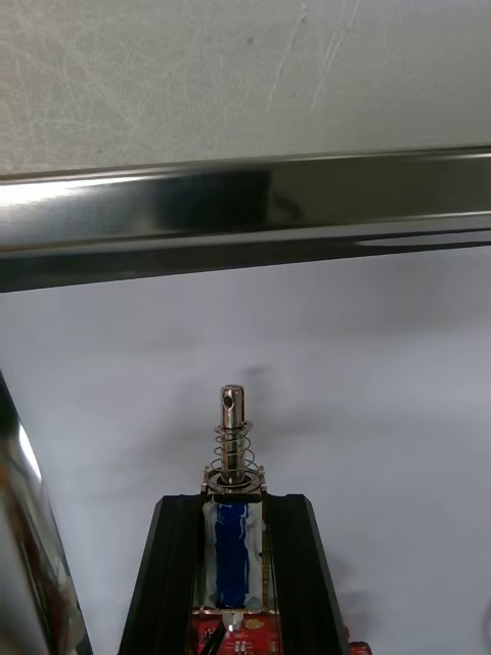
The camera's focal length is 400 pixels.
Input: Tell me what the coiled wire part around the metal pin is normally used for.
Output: A spring is used to push a part back into position after it has been moved.
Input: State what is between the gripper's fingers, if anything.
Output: A small blue-wrapped device with a metal plunger
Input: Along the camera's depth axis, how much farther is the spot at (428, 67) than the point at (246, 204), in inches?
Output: Approximately 0.8 inches
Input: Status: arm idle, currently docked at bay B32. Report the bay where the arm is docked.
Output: The arm is docked at bay B32.
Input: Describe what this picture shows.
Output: A small device with a metal plunger, a coil spring and a blue-wrapped body sits between two black gripper fingers, in front of a pale surface with a shiny metal bar running across above it.
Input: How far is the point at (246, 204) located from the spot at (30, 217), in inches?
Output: Approximately 1.5 inches
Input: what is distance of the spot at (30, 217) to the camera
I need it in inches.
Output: Approximately 2.7 inches
